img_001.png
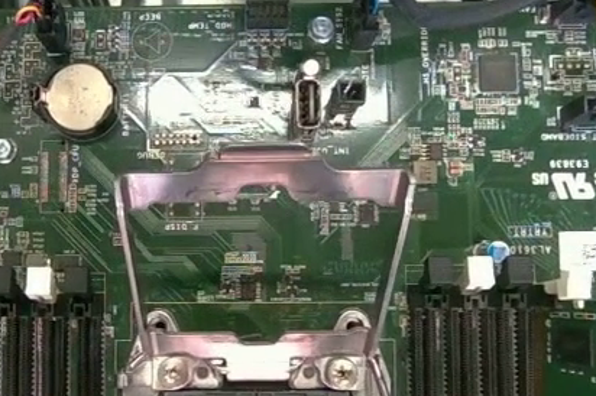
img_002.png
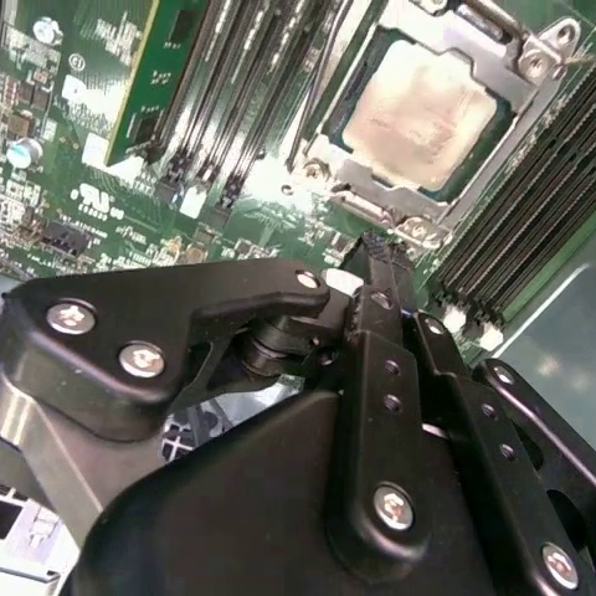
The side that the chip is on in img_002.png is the right.
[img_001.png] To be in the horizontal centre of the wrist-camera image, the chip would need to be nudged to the left.
